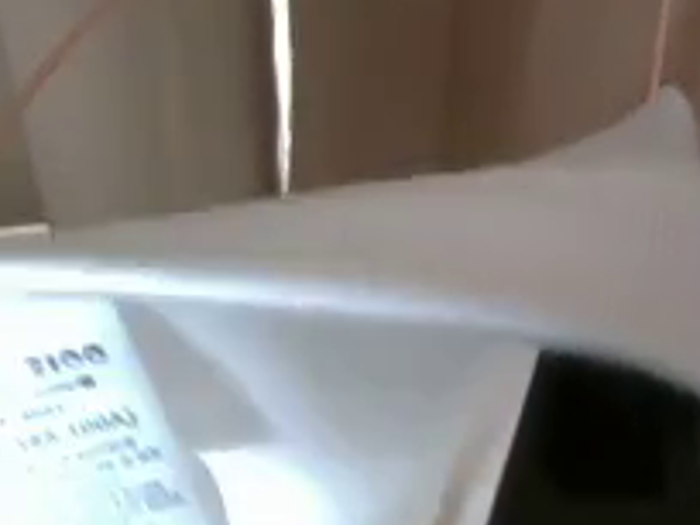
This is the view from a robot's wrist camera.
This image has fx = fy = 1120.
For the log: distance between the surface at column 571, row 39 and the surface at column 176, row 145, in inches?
19.7

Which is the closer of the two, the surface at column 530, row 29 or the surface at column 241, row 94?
surface at column 530, row 29

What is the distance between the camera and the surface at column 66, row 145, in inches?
47.8

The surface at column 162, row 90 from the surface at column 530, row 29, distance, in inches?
17.0

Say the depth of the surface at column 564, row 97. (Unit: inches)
34.5

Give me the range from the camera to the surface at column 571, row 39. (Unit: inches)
32.4

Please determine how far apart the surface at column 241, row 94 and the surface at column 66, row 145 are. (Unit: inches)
10.0

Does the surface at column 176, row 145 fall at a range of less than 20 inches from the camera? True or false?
false

